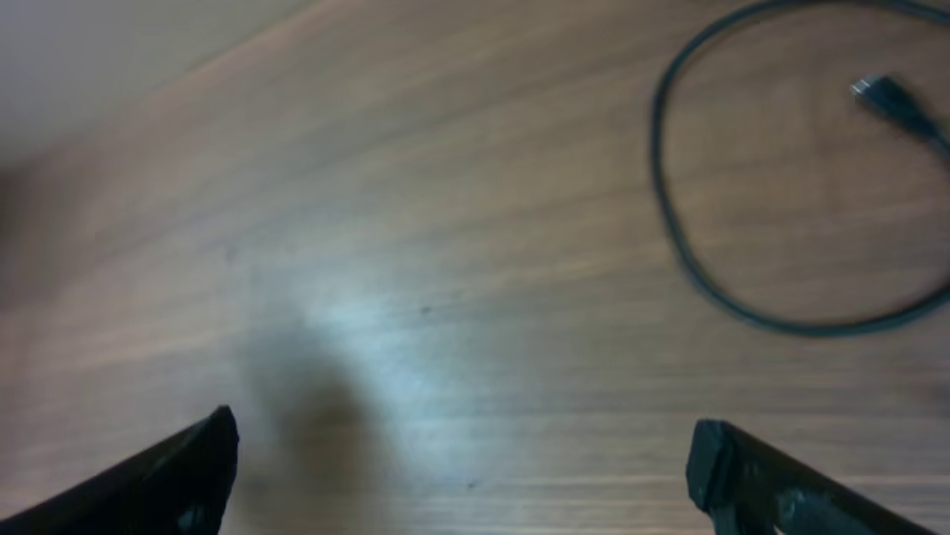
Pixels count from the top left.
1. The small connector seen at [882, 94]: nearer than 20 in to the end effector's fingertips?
yes
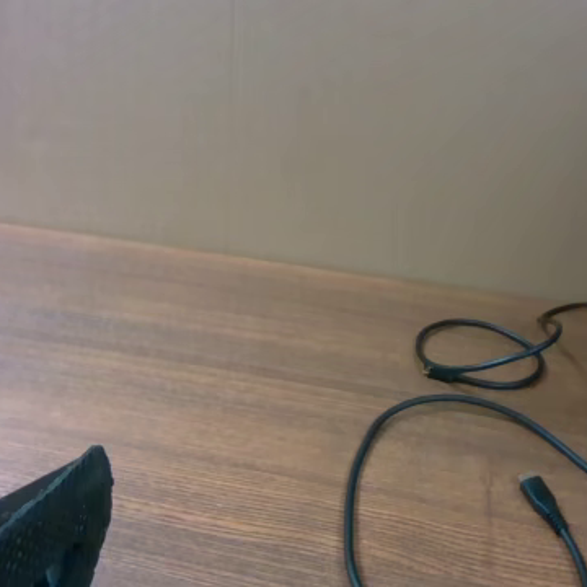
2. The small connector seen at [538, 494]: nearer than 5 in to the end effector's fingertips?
no
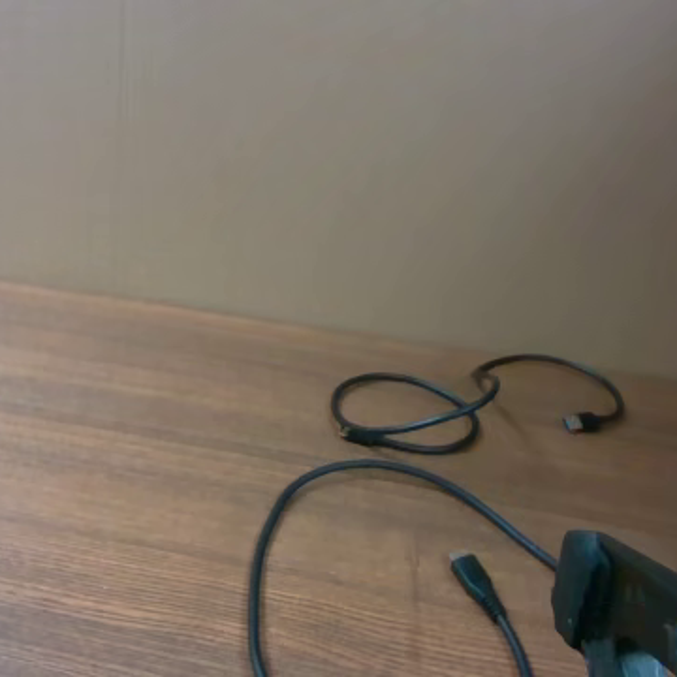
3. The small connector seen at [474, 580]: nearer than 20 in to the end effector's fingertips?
yes
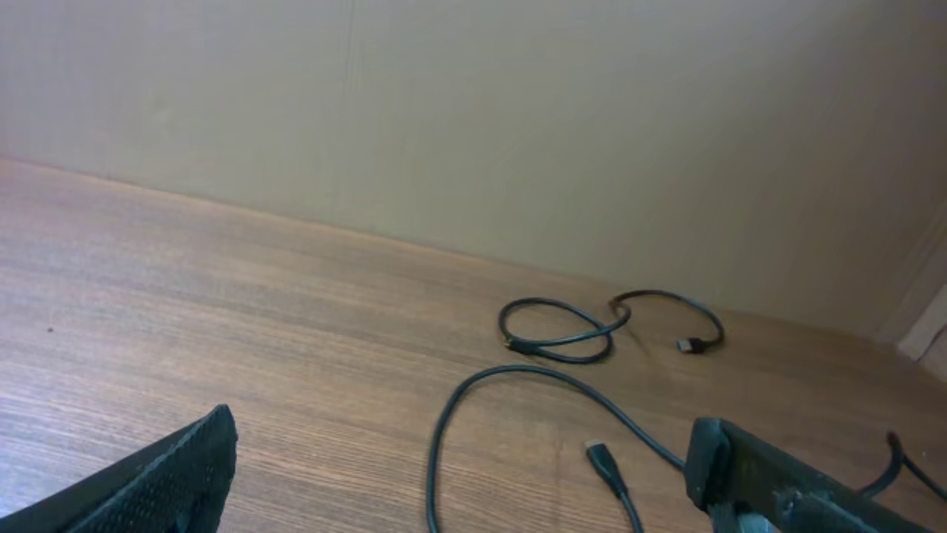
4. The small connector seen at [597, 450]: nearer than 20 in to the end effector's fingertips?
yes
